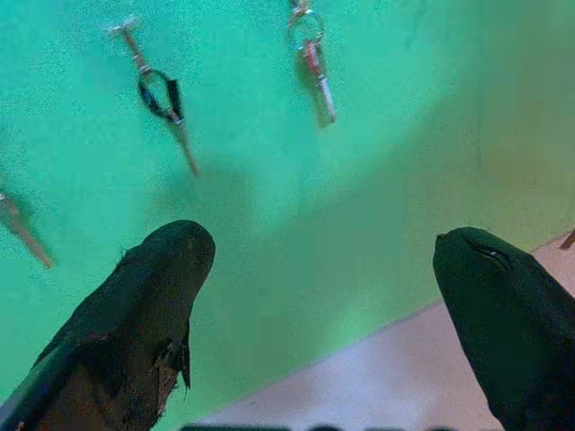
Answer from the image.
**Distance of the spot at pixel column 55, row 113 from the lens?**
6.8 inches

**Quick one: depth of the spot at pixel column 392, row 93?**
8.9 inches

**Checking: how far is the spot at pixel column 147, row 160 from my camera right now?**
7.7 inches

